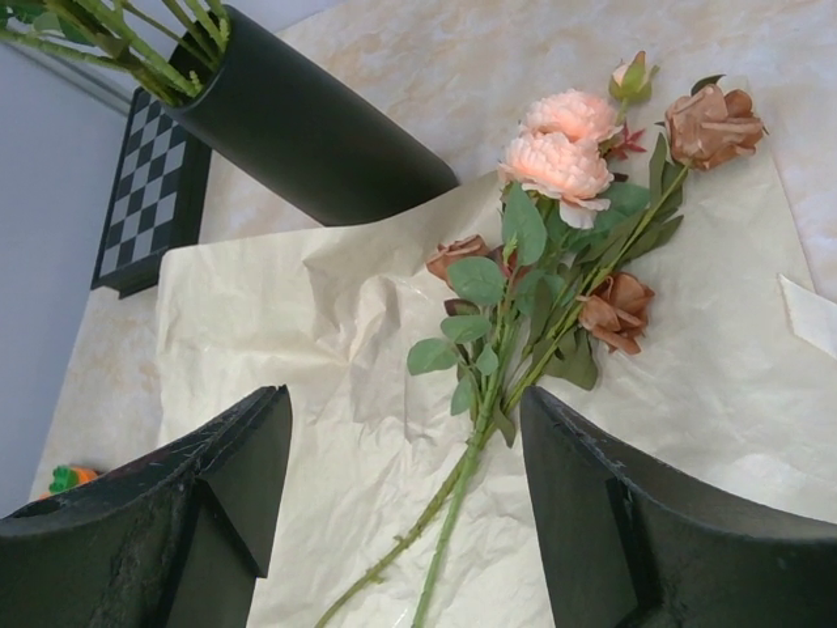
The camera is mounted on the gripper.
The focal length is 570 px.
> Sorting the image centre and the bouquet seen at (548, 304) by x ascending, which comes first, the centre or the object?
The centre.
> Printed on a clear overhead transparency and flipped over, which side of the bouquet would the brown rose seen at (714, 124) show up on, right or left?
Left.
